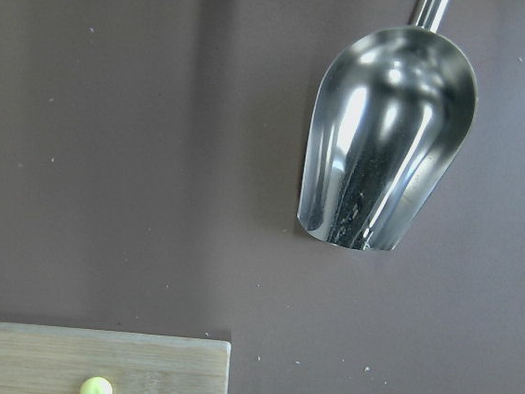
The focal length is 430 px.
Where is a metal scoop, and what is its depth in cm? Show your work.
Position in the image: (387, 139)
Edge pixels: (316, 99), (465, 134)
Size in pixels = √((465 − 316)² + (134 − 99)²) = 153 px
Actual size ≈ 9.6 cm
Distance from the camera = focal length × actual size ÷ size in pixels = 430 × 9.6 ÷ 153 = 27.0 cm
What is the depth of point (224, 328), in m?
0.319
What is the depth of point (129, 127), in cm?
30.8
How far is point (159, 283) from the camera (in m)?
0.318
